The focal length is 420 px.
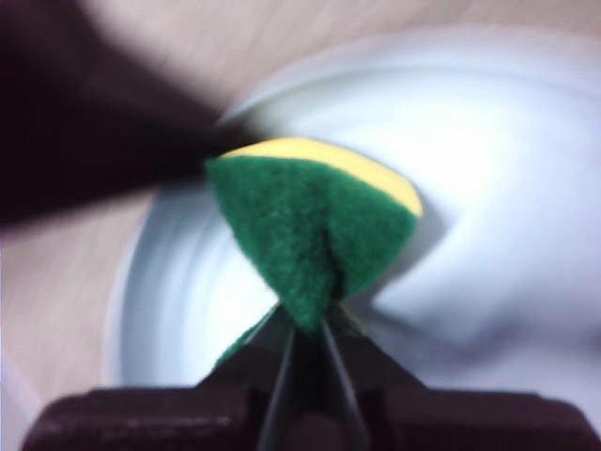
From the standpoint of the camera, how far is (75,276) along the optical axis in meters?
0.296

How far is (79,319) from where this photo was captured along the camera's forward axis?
0.285 m

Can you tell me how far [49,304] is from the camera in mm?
294

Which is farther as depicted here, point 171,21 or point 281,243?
point 171,21

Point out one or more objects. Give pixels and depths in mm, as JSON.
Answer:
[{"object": "pinched cloth", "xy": [315, 231], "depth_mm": 141}]

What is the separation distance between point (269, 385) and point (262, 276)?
0.057 meters

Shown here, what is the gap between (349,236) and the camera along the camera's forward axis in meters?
0.155

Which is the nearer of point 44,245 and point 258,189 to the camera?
point 258,189

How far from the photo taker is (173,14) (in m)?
0.361

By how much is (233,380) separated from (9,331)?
290 mm

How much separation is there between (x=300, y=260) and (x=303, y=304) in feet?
0.051

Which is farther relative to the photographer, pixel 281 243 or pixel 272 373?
pixel 281 243

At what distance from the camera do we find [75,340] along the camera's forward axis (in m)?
0.281

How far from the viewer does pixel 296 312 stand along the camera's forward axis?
116 mm

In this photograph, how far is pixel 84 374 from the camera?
27.2cm

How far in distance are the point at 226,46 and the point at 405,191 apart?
21.4 cm

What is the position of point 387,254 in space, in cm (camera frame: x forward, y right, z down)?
(16.5, 3.1, 1.2)

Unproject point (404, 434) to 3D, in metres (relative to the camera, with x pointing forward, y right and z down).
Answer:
(0.054, 0.012, 0.027)
